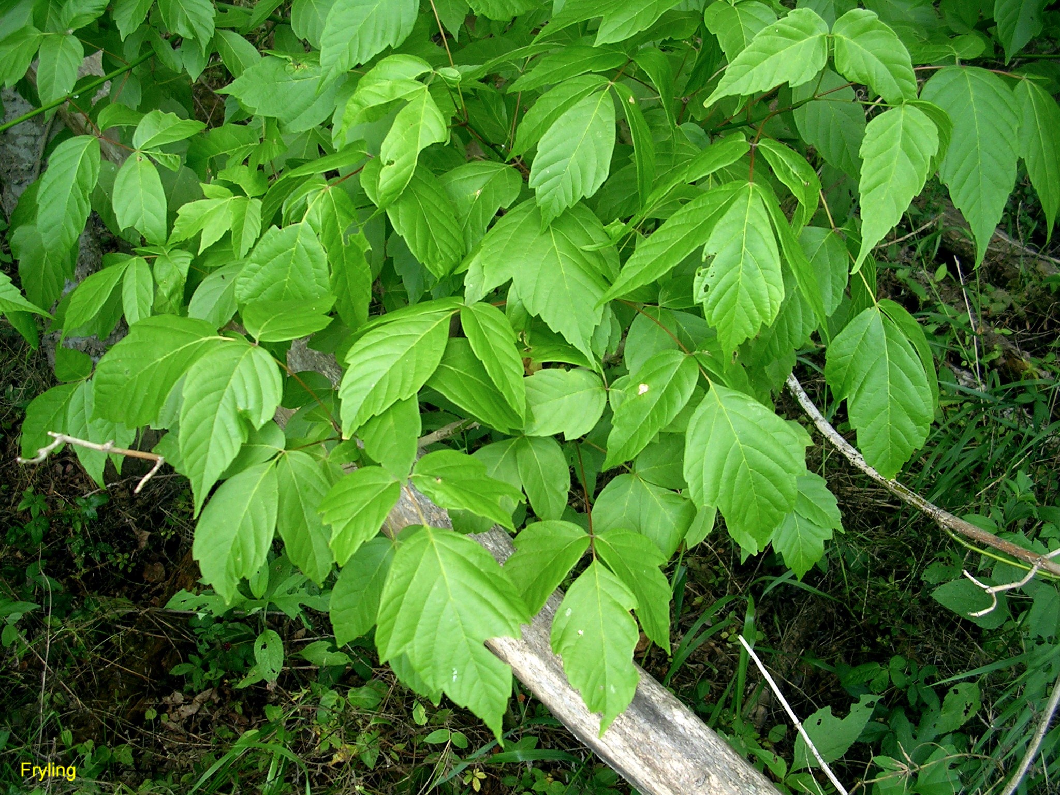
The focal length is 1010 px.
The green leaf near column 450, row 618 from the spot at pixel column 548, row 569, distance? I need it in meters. It comes to 0.091 meters.
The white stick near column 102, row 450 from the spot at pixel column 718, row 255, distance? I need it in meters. It comes to 0.332 meters.
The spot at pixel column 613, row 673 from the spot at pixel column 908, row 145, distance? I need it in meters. It comes to 0.301 meters.
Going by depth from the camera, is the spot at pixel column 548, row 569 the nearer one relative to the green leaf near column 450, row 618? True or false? False.
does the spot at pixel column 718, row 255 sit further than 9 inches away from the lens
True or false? True.
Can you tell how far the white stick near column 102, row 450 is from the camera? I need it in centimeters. It's about 53.0 centimeters away.
